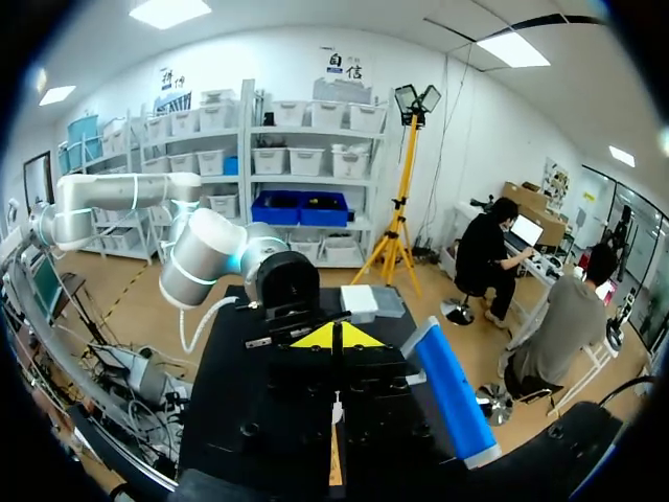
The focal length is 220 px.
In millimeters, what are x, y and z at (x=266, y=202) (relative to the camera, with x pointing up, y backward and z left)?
(413, -2024, 705)

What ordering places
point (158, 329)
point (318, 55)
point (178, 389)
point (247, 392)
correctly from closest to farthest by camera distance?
point (247, 392), point (178, 389), point (158, 329), point (318, 55)

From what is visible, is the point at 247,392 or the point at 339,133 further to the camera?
the point at 339,133

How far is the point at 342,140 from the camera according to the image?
2.007 metres

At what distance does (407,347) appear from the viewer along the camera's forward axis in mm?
407

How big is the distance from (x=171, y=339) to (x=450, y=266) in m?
2.849

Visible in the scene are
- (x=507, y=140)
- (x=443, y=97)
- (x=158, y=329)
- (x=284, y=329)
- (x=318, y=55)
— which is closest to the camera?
(x=284, y=329)

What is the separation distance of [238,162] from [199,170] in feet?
1.634

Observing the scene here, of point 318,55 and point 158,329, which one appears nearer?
point 158,329

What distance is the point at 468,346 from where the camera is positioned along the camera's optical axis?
145.2 centimetres

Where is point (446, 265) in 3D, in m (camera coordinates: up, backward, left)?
(-0.235, -2.385, -1.271)

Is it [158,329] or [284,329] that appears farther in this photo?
[158,329]

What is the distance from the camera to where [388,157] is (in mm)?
2232

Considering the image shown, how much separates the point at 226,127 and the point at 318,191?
47.06 inches

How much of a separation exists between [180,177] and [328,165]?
1602mm

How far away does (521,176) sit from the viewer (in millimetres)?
2452

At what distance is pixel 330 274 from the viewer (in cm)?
224.6

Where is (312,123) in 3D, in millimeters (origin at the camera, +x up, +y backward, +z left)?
(1000, -1620, 224)

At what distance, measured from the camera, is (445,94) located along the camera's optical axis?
1901 millimetres

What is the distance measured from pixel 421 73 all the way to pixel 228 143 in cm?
222.7

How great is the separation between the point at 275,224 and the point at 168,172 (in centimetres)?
122.3

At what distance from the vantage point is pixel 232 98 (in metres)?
1.510

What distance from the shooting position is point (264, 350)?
1.862 feet
